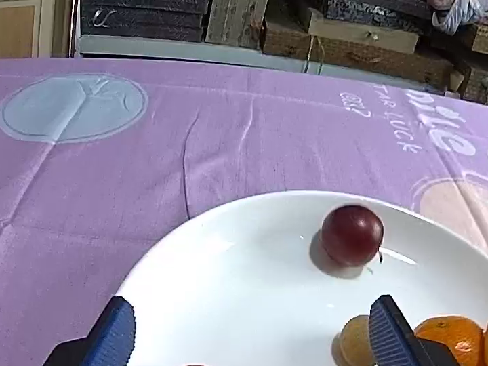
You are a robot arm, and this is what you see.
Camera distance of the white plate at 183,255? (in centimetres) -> Around 22.6 centimetres.
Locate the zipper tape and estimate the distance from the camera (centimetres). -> I can't tell, because I don't see any zipper tape.
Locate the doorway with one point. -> The camera can't see the doorway from here.
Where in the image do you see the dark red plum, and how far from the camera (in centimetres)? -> 351,234, 24.9 centimetres
